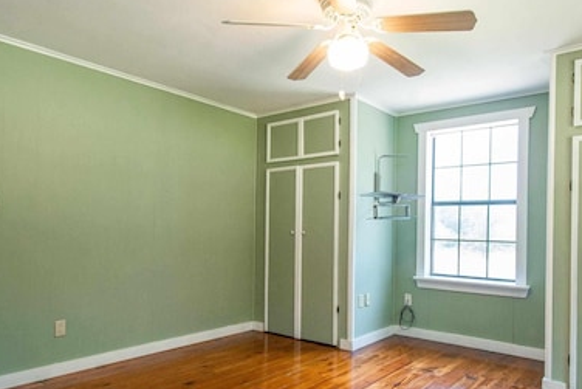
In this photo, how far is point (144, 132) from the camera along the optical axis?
3931 mm

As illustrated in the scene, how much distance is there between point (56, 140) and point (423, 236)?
135 inches

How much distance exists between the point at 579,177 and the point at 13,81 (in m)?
3.92

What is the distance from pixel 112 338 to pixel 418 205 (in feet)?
10.3

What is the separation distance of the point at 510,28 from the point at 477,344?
2883 mm

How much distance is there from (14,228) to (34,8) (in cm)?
146

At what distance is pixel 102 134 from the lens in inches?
144

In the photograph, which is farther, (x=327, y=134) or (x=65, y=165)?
(x=327, y=134)

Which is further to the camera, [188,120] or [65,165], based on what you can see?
[188,120]

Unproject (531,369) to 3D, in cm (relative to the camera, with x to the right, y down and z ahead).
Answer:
(198, 144, 345)

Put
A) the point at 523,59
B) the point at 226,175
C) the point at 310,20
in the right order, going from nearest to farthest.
1. the point at 310,20
2. the point at 523,59
3. the point at 226,175

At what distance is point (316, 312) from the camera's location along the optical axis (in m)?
4.29

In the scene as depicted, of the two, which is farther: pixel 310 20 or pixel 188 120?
pixel 188 120

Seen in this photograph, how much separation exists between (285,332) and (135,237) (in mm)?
1805

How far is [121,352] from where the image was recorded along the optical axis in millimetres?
3693

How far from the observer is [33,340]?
321 cm

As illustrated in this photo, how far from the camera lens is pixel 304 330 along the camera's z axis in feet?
14.4

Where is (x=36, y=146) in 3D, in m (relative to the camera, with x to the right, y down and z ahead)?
(-1.82, -0.34, 3.28)

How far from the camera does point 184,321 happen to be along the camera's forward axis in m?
4.17

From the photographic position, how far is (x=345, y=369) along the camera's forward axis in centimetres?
349

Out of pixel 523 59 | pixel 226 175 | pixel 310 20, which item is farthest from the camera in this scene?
pixel 226 175

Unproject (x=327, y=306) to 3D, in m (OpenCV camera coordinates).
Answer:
(0.36, 1.09, 4.22)

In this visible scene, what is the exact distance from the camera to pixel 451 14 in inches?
75.1
